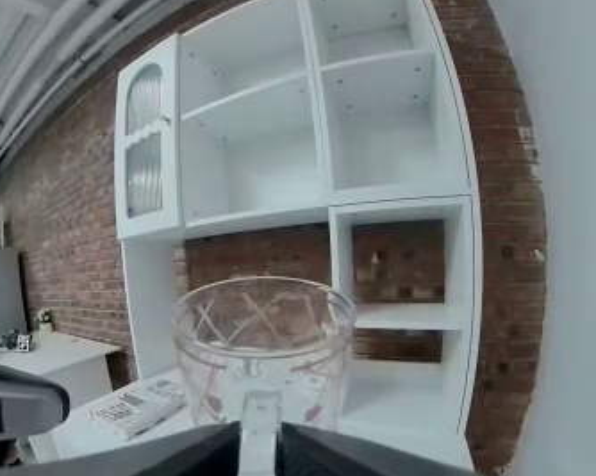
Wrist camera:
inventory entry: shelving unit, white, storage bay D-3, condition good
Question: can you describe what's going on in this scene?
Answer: a clear cup with a criss-cross pattern is right in front of the camera, near the gripper. behind it is a tall white shelving unit with mostly empty shelves, standing against a brick wall. a flat item with a printed cover lies on the white surface to the left.

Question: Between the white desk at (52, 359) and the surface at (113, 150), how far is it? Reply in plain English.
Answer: Straight-line distance, the surface at (113, 150) to the white desk at (52, 359): 123.5 cm.

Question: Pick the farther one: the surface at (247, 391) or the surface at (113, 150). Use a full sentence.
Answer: Of the surface at (247, 391) and the surface at (113, 150), the camera is farther from the surface at (113, 150).

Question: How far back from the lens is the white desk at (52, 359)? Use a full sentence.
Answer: Measured from the camera, the white desk at (52, 359) is 99.3 cm away.

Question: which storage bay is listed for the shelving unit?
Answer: bay D-3

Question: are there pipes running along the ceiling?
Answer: yes, at the top left

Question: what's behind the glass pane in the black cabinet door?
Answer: the cabinet door is white, not black

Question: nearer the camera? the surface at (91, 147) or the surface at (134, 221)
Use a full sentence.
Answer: The nearer to the camera, of the surface at (91, 147) and the surface at (134, 221), is the surface at (134, 221).

